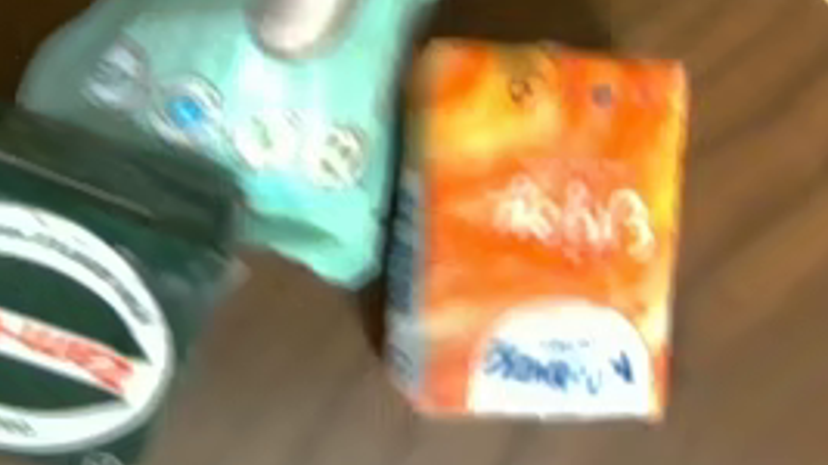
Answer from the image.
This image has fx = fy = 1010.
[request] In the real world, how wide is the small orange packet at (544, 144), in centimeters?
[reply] roughly 5.3 centimeters
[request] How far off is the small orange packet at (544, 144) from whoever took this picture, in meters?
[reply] 0.192 meters.
